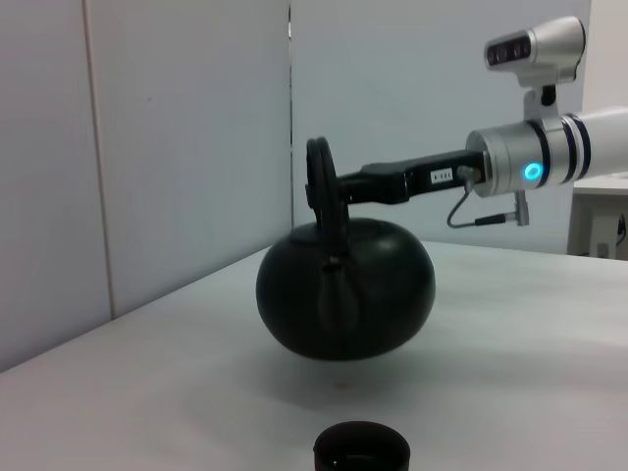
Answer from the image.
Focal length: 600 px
Q: What's the extra depth of the table at (531, 372) beyond the pot at (345, 289)?
A: by 83 mm
Q: What's the extra depth of point (552, 122) beyond point (455, 449)?
A: by 73 mm
Q: What's the extra depth of point (474, 345) beyond point (80, 418)?
A: by 99 mm
